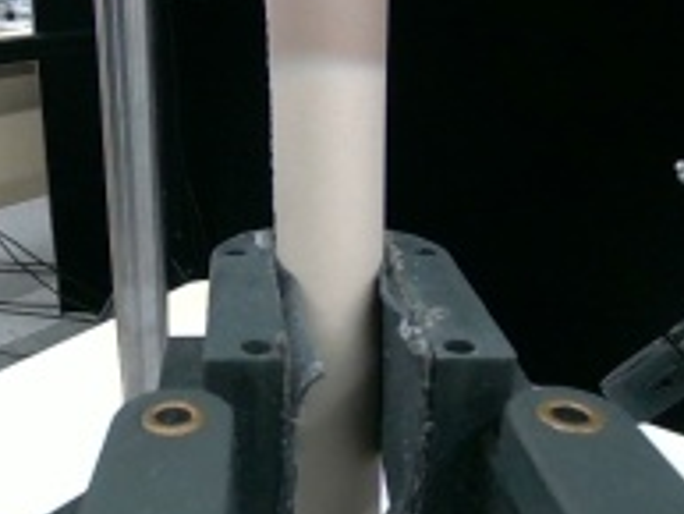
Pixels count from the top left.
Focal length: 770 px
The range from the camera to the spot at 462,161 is 1.27 m.
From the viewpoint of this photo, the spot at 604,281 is 1.21 m away.
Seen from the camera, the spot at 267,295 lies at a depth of 0.09 m.
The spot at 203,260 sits 1.60 m from the camera.
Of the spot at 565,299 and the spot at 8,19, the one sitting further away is the spot at 8,19.
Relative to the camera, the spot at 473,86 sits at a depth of 1.22 m.
